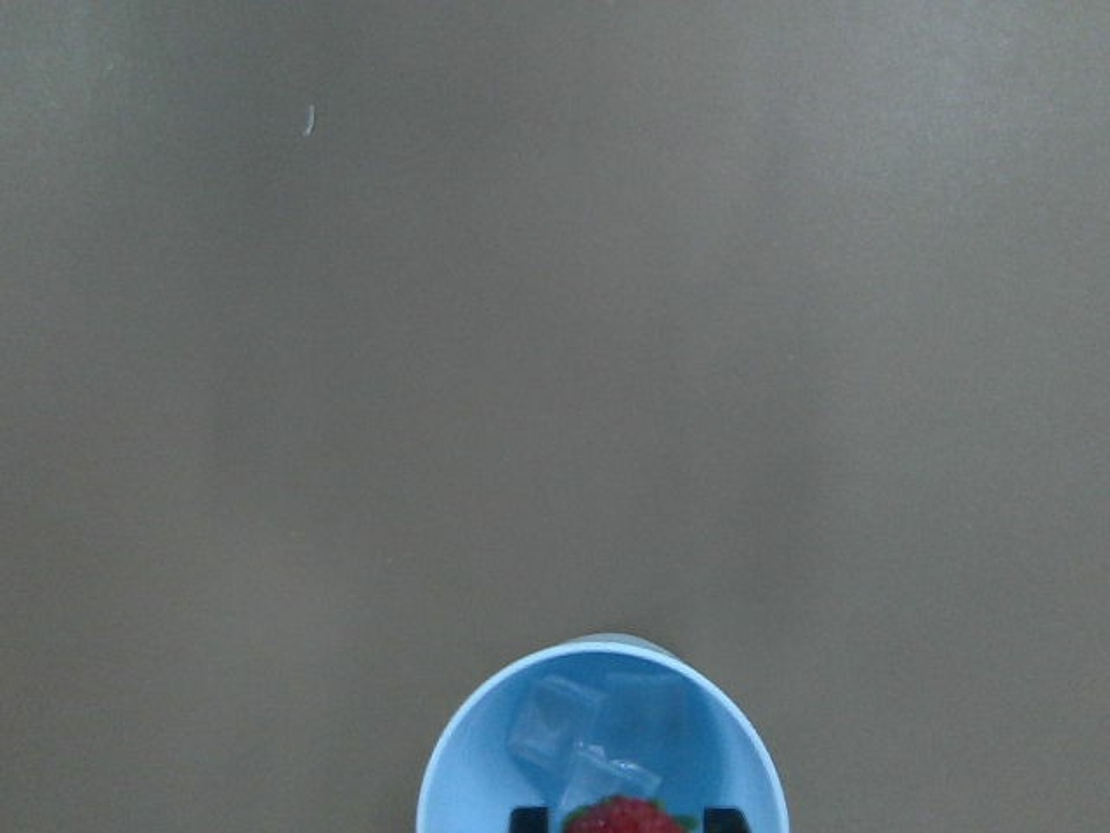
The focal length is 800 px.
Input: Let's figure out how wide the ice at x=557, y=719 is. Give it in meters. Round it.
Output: 0.02 m.
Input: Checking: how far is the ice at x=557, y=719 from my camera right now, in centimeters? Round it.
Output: 24 cm.
